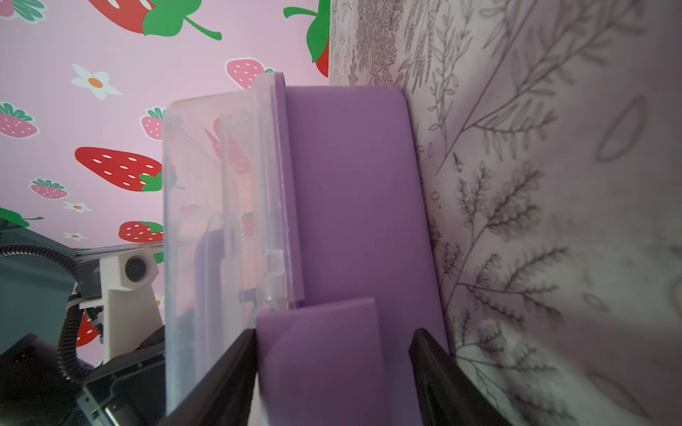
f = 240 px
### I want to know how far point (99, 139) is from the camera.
approximately 518 millimetres

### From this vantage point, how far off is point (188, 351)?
approximately 102 millimetres

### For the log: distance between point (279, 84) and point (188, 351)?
approximately 121 millimetres

